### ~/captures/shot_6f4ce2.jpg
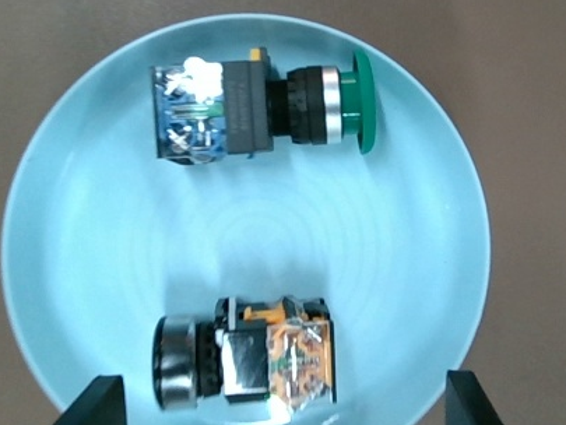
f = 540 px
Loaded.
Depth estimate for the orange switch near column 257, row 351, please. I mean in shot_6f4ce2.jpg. 202 millimeters.
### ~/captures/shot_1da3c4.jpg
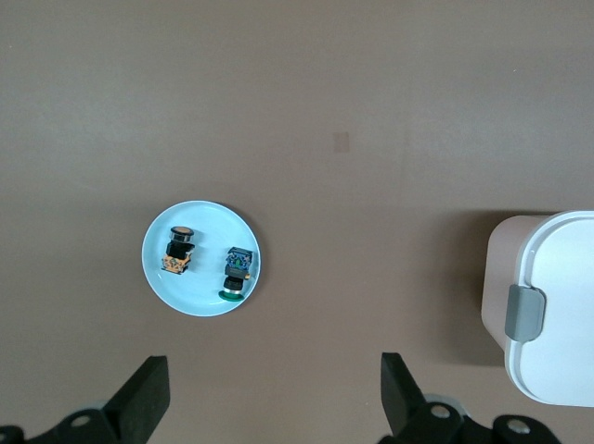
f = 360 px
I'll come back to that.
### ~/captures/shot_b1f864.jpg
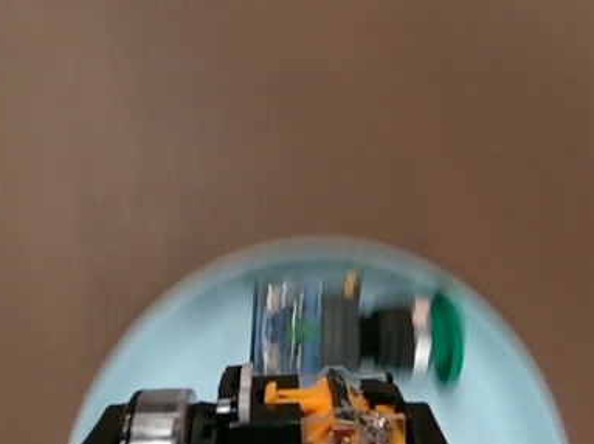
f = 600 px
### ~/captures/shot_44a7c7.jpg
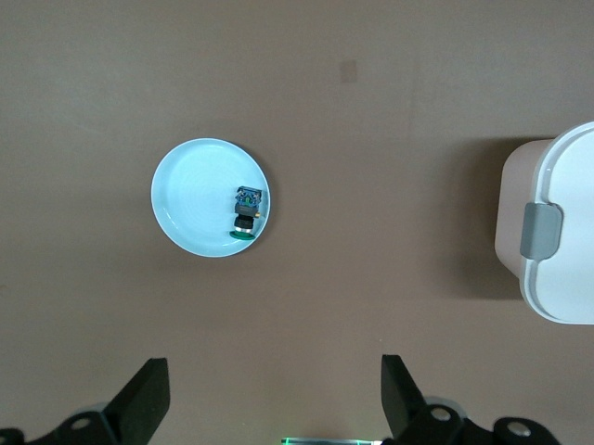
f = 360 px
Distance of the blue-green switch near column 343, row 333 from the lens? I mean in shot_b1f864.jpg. 223 millimeters.
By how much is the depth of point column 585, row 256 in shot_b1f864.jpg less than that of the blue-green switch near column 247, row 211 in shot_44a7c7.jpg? 270 millimeters.
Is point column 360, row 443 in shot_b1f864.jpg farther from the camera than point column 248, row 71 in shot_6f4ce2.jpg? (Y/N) N.
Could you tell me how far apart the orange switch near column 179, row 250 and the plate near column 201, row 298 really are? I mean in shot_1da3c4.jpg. 91 millimeters.
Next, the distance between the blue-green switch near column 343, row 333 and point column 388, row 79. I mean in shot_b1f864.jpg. 129 millimeters.
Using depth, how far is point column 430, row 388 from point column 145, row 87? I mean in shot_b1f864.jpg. 180 millimeters.
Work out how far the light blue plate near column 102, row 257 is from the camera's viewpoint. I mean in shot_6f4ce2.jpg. 224 millimeters.
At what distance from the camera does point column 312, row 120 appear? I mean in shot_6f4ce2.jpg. 192 millimeters.
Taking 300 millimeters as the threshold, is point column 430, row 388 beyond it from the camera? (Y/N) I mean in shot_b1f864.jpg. N.
